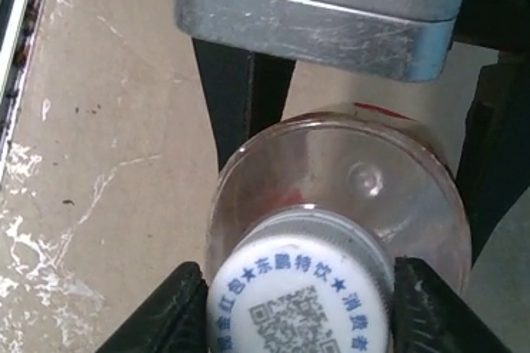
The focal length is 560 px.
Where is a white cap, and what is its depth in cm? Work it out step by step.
Position in the image: (299, 330)
Edge pixels: (208, 304), (387, 321)
Apparent size = sqrt((387 - 208)^2 + (321 - 304)^2) = 180 px
Actual size ≈ 2.8 cm
Depth = focal length * actual size / apparent size = 560 * 2.8 / 180 = 8.7 cm
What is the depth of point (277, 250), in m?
0.084
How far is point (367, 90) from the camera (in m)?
0.345
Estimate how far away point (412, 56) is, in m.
0.075
